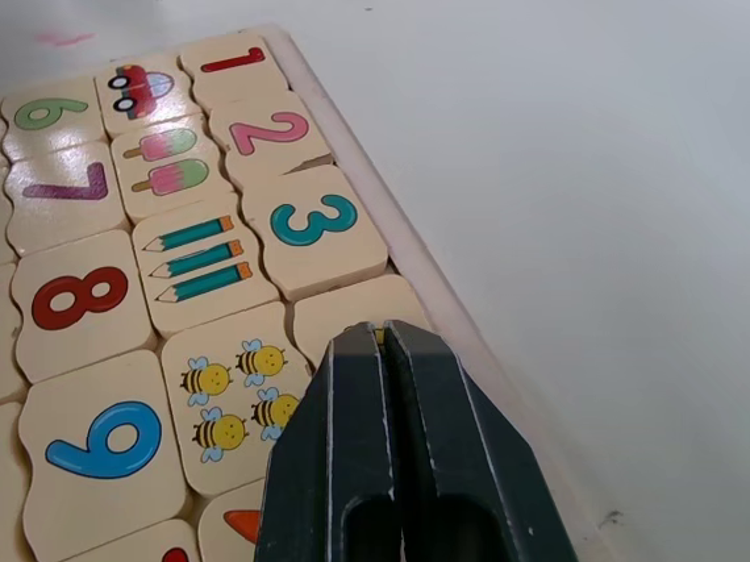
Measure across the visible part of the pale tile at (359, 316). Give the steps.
True size ≈ 2.8 cm
Edges: (293, 338), (416, 298)
Apparent size = √((416 - 293)² + (338 - 298)²) = 129 px
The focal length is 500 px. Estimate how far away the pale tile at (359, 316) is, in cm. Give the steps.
Depth = focal length · true size / apparent size = 500 · 2.8 / 129 = 10.9 cm
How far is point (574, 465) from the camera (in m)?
0.094
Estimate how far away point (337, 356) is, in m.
0.089
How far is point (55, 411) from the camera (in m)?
0.099
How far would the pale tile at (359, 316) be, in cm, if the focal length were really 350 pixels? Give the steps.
Depth = focal length · true size / apparent size = 350 · 2.8 / 129 = 7.6 cm
